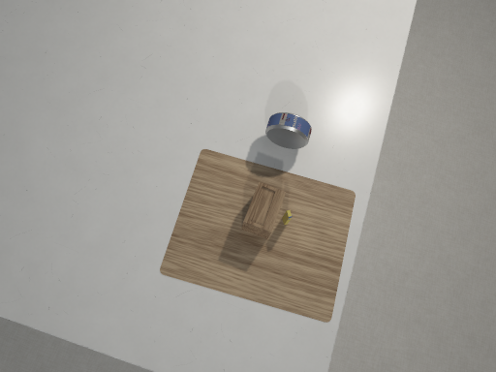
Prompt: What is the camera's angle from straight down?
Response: 19°

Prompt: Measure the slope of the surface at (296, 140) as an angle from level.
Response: 90°

